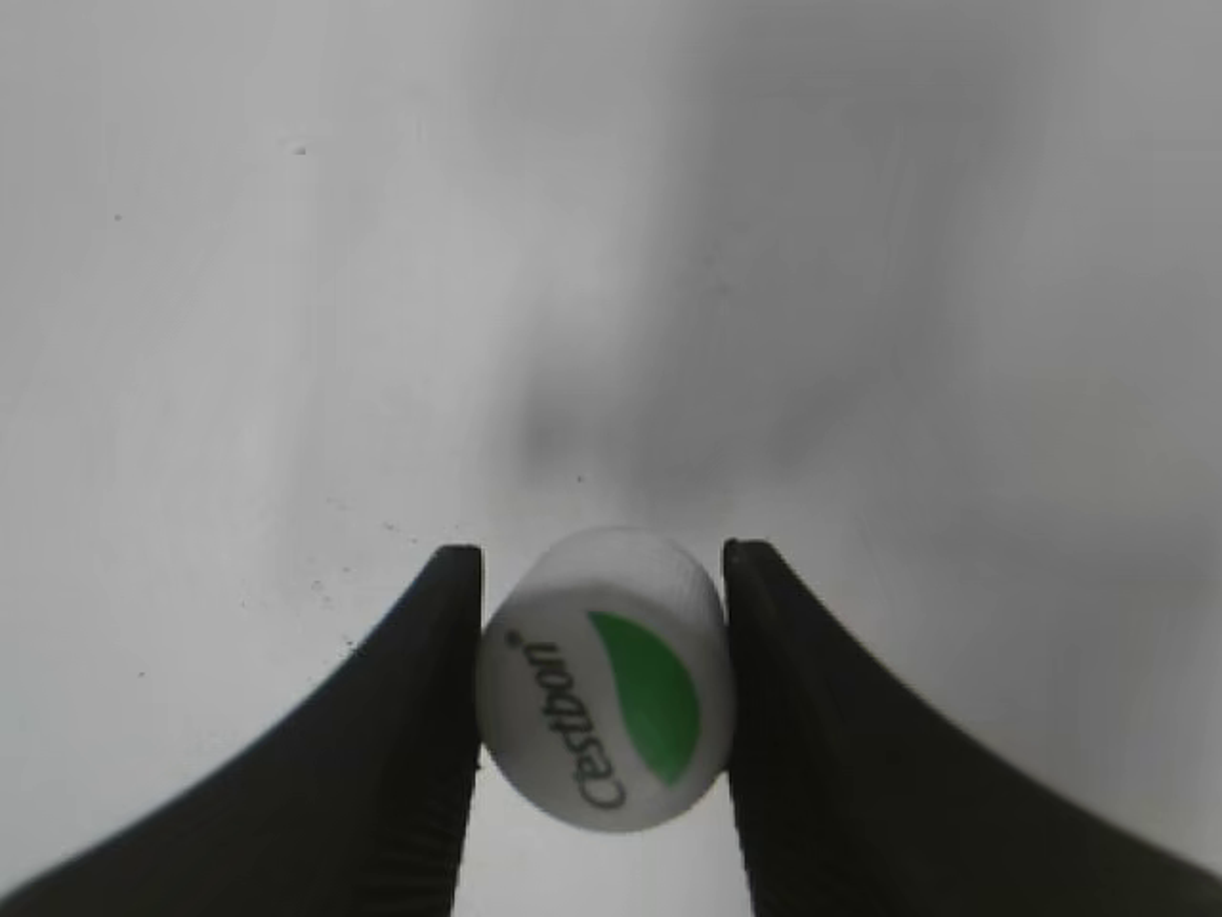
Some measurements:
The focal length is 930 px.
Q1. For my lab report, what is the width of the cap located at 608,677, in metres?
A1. 0.03 m.

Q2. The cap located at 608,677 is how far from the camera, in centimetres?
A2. 10 cm.

